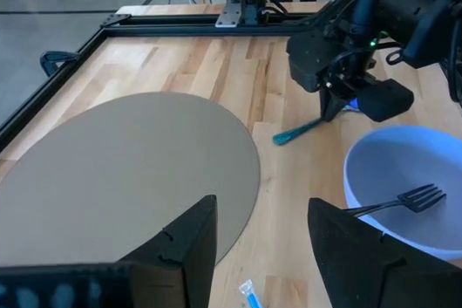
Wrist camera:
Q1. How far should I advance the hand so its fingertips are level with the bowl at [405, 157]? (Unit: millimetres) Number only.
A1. 220

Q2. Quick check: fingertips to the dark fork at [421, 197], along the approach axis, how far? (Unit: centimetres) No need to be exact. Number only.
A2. 19

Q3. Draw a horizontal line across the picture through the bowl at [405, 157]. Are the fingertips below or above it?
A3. below

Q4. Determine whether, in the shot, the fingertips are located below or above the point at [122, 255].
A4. above

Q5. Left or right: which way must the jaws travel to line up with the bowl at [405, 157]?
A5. right

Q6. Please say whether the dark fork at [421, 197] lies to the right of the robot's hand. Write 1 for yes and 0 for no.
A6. 1

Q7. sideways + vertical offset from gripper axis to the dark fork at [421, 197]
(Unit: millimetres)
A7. 194 right, 93 down

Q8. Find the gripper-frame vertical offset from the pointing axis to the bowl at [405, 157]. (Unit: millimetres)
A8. 57 down

